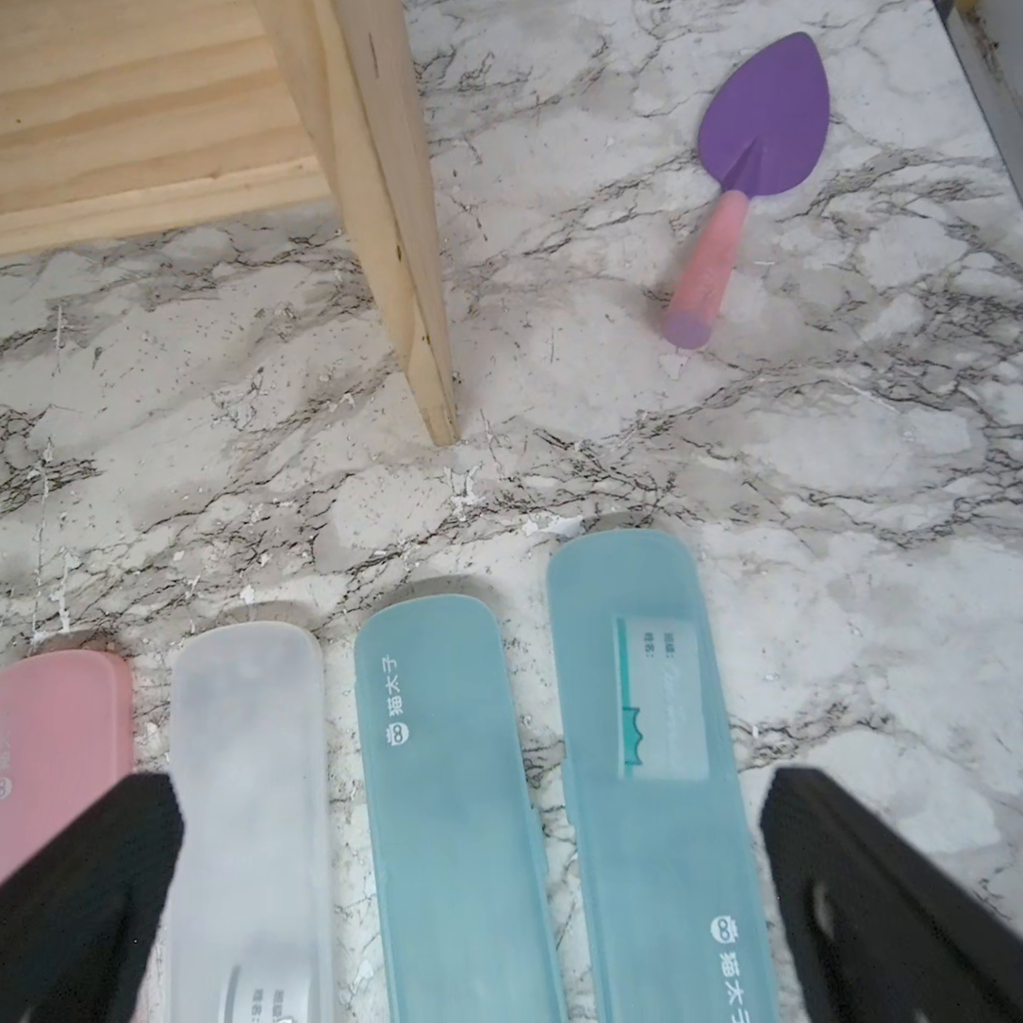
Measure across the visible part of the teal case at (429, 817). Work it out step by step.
Real size ~ 7.6 cm
Edge pixels: (370, 824), (531, 805)
Size in the image = sqrt((531 - 370)**2 + (824 - 805)**2) = 162 px
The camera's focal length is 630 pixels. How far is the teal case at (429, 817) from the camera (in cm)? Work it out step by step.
Depth = focal length * real size / size in the image = 630 * 7.6 / 162 = 29.6 cm
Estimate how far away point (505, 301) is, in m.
0.380
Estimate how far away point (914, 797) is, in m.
0.289
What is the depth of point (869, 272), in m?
0.363
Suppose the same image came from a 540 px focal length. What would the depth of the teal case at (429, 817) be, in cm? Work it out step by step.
Depth = focal length * real size / size in the image = 540 * 7.6 / 162 = 25.3 cm
